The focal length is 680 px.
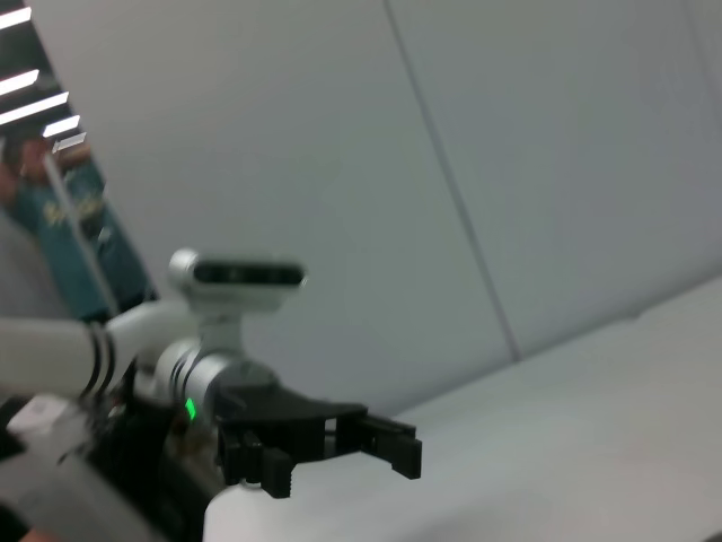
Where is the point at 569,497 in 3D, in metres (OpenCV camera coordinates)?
(0.165, 0.183, 0.563)

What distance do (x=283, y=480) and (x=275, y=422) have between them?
4.7cm

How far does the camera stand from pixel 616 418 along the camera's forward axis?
0.665 metres

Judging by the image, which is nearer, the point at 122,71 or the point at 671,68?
the point at 122,71

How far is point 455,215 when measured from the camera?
0.892m

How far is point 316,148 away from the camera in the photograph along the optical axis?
849 mm

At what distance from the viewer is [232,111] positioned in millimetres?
825

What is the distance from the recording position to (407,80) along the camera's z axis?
85.8 centimetres

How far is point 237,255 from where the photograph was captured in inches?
33.43

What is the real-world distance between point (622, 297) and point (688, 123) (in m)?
0.250

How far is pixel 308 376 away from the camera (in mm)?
888

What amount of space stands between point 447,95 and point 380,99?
0.285ft

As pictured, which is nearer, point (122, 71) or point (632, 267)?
point (122, 71)

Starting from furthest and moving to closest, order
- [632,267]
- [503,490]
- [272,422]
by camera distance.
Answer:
[632,267] > [503,490] > [272,422]

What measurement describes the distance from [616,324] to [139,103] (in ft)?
2.171

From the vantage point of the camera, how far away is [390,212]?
0.877 metres

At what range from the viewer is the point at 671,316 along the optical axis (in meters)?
0.864

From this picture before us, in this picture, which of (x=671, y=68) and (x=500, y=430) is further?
(x=671, y=68)

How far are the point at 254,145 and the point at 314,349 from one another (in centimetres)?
26.9

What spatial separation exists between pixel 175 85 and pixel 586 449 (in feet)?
1.969

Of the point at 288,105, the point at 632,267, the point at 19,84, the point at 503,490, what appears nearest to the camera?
the point at 503,490

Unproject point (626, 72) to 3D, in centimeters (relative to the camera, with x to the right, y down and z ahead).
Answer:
(34.1, -26.5, 90.8)

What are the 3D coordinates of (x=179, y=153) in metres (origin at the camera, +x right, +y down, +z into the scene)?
(-0.224, -0.145, 0.820)
